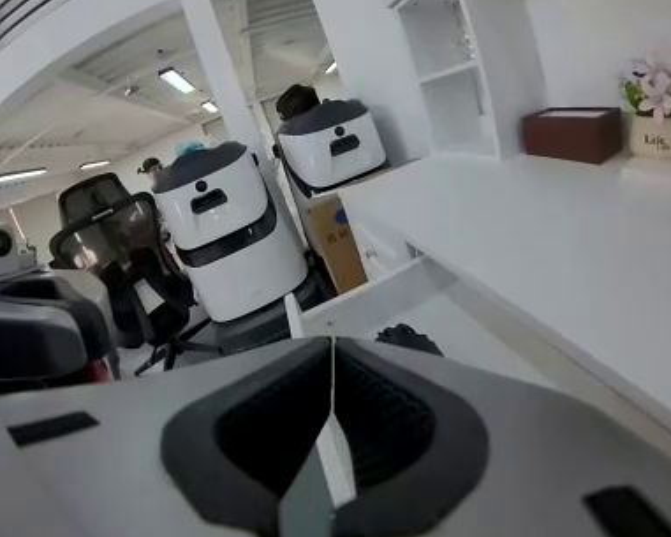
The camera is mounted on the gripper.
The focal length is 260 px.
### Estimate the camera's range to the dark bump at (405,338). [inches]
13.4 inches

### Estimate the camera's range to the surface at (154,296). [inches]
45.3 inches

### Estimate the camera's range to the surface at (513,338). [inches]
13.5 inches

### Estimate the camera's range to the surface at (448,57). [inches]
25.7 inches

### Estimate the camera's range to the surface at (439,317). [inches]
17.1 inches

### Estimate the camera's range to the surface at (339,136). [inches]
48.6 inches

